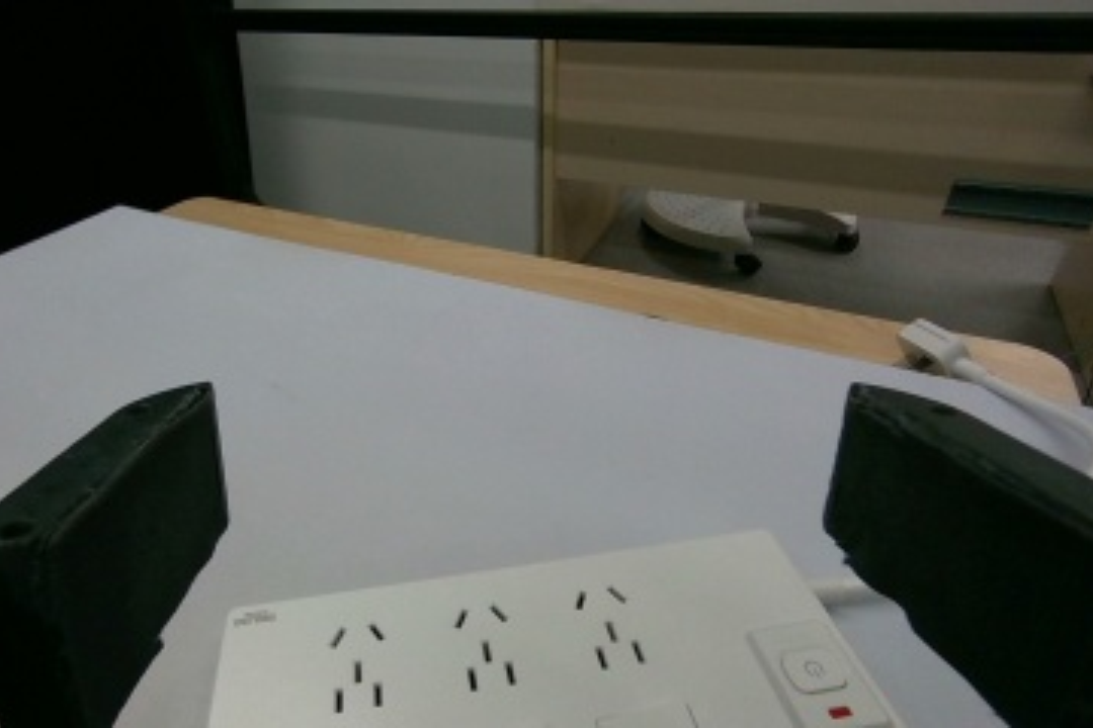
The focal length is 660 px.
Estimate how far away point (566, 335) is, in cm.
43.0
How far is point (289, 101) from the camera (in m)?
1.73
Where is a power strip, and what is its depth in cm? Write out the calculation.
Location: (675, 635)
Endpoints: (226, 629), (833, 629)
Size in pixels = 833 − 226 = 607 px
Real size ≈ 21.0 cm
Depth = focal length × real size / size in pixels = 660 × 21.0 / 607 = 22.8 cm
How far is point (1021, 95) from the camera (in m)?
1.07
